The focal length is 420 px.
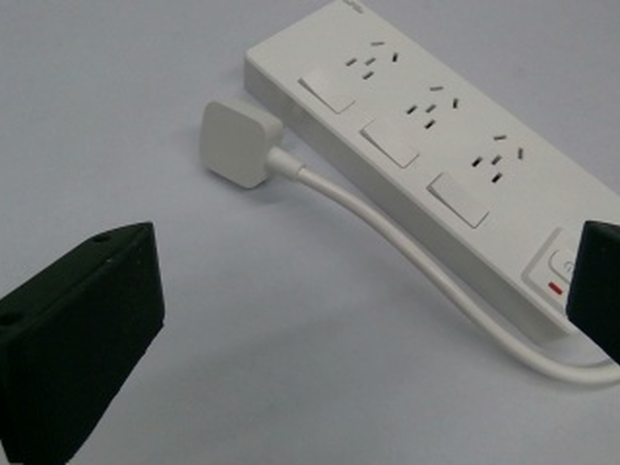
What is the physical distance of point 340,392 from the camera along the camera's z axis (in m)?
0.18

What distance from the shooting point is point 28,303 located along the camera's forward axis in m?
0.06

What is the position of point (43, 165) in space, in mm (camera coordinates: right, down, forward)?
(-133, -33, 218)

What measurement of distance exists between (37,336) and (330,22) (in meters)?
0.24

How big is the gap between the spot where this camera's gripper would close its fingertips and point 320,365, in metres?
0.09

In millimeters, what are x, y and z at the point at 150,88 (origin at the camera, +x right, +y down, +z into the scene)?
(-90, -82, 244)

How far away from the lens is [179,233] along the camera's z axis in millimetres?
207

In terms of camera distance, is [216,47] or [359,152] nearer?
[359,152]

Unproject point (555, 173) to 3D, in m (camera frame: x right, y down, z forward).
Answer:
(0.127, -0.031, 0.209)

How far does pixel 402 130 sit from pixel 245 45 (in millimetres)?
121

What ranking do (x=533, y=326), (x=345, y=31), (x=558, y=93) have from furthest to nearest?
1. (x=558, y=93)
2. (x=345, y=31)
3. (x=533, y=326)

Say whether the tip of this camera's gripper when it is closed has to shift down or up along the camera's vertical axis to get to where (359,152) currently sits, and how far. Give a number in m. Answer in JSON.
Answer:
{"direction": "up", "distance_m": 0.047}

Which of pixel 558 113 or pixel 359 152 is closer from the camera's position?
pixel 359 152

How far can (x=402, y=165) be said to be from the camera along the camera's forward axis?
20.3cm

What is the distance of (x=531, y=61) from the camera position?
27.9 centimetres

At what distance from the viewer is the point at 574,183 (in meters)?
0.21

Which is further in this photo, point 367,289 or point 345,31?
point 345,31

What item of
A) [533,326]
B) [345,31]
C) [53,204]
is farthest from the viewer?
[345,31]

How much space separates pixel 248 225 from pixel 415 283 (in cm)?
8.7

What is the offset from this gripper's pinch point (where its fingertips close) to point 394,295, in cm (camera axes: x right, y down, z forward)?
(2.4, 2.3, 8.7)

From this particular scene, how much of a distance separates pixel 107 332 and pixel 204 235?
13.5cm

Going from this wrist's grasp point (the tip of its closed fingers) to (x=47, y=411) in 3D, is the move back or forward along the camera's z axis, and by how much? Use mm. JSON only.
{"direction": "back", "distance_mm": 51}

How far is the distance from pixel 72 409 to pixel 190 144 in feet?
0.60

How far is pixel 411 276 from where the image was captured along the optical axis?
0.20 metres

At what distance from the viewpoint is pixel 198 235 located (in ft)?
0.68

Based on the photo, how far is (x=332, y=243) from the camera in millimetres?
210

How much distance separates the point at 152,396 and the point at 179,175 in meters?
0.11
